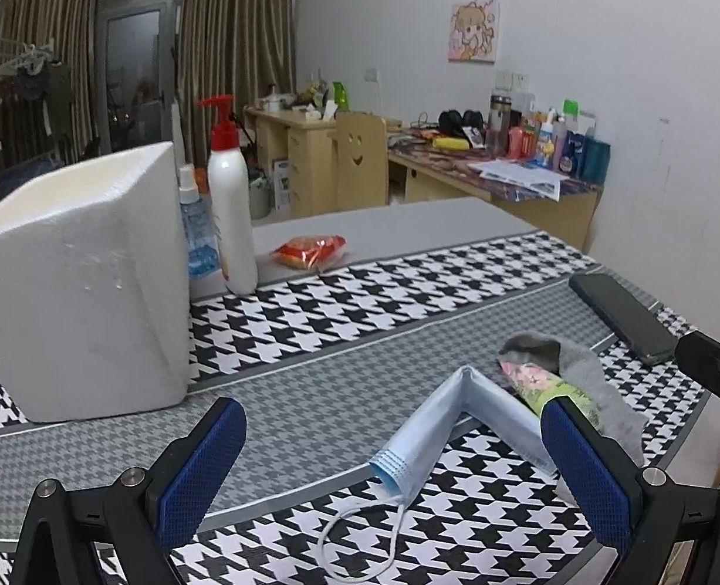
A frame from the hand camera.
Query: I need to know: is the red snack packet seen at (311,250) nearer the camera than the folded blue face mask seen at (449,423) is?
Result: No
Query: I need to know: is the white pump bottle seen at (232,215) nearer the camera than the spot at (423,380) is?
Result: No
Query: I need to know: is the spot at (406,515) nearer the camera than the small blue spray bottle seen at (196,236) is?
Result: Yes
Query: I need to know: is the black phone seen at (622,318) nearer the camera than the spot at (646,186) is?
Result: Yes
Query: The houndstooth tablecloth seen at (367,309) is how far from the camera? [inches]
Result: 13.7 inches
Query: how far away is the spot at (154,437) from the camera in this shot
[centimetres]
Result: 21.2 centimetres
